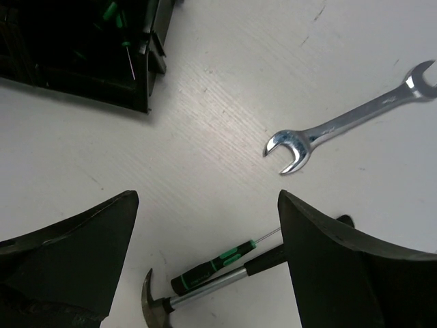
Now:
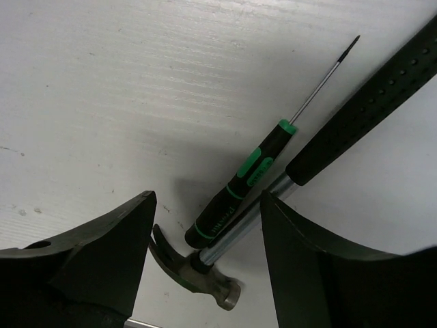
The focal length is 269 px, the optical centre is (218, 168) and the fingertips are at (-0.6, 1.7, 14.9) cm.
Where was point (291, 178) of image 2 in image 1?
[246, 269]
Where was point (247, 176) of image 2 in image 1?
[225, 259]
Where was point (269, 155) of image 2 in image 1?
[240, 253]
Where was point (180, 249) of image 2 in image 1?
[155, 293]
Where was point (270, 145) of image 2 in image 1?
[243, 249]
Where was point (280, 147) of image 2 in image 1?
[246, 251]
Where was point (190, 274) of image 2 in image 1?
[158, 310]
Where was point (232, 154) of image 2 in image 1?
[221, 245]
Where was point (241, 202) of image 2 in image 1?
[215, 272]
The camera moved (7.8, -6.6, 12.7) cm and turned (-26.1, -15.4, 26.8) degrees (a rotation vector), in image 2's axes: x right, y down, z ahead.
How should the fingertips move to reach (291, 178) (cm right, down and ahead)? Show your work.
Same point in image 1: (246, 269)
Lens distortion: small
Without the rotation = (246, 269) rotated by (26.1, 15.4, -26.8) degrees = (335, 107)
Disparity in y = 107 - 178 = -71 px
Pixels from centre = 107 - 168 = -61 px
Depth = (focal length × move down - pixels from centre × move ahead) / disparity = (269 × (-6.6) - (-61) × 12.7) / (-71) = (-1775.4 - (-774.7)) / (-71) = -1000.7 / (-71) = 14.1 cm
Right of the camera = (x - centre x) × depth / focal length = (291 - 218) × 14.1 / 269 = 3.8 cm
Down from the camera = (y - centre y) × depth / focal length = (178 - 168) × 14.1 / 269 = 0.5 cm
From the fingertips = (right, down, depth) - fingertips = (3.8, 0.5, 14.1) - (-0.6, 1.7, 14.9) = (4.4, -1.2, -0.8) cm
Would closing now pinch that exact spot? maybe
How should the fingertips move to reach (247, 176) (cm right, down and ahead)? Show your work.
Same point in image 1: (225, 259)
Lens distortion: small
Without the rotation = (225, 259) rotated by (26.1, 15.4, -26.8) degrees = (309, 108)
Disparity in y = 108 - 176 = -68 px
Pixels from centre = 108 - 168 = -60 px
Depth = (focal length × move down - pixels from centre × move ahead) / disparity = (269 × (-6.6) - (-60) × 12.7) / (-68) = (-1775.4 - (-762)) / (-68) = -1013.4 / (-68) = 14.9 cm
Right of the camera = (x - centre x) × depth / focal length = (247 - 218) × 14.9 / 269 = 1.6 cm
Down from the camera = (y - centre y) × depth / focal length = (176 - 168) × 14.9 / 269 = 0.4 cm
From the fingertips = (right, down, depth) - fingertips = (1.6, 0.4, 14.9) - (-0.6, 1.7, 14.9) = (2.2, -1.3, 0.0) cm
Would closing now pinch that exact spot? maybe
